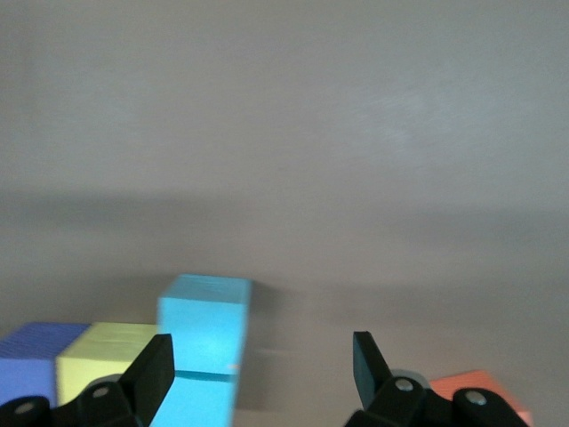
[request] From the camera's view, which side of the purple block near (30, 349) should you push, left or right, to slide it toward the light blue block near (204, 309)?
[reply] left
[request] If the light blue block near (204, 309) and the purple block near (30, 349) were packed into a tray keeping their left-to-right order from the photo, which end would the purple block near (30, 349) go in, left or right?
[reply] left
